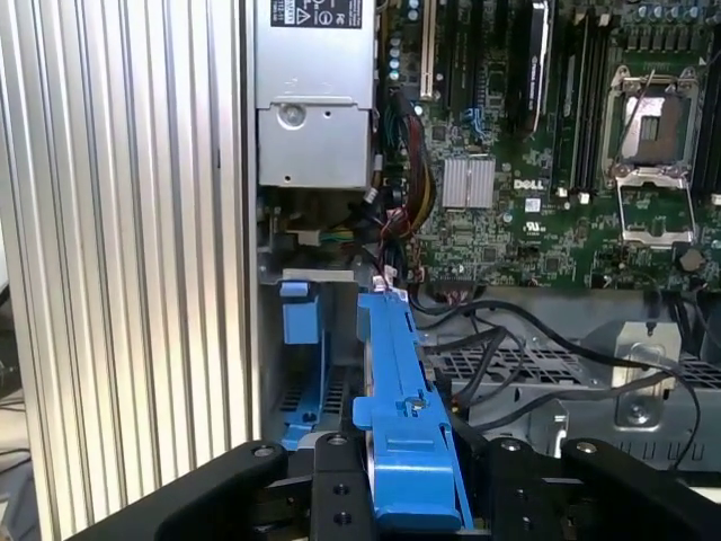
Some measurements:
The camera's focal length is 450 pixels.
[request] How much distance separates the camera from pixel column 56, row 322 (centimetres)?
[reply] 49.1 centimetres
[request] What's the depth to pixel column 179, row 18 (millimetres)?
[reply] 409 millimetres
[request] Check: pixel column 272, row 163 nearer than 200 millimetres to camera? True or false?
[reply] False
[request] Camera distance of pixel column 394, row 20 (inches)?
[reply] 15.0 inches
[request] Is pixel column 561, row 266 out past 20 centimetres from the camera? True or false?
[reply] True
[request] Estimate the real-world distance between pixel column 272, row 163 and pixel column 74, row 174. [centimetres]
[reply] 31.9 centimetres
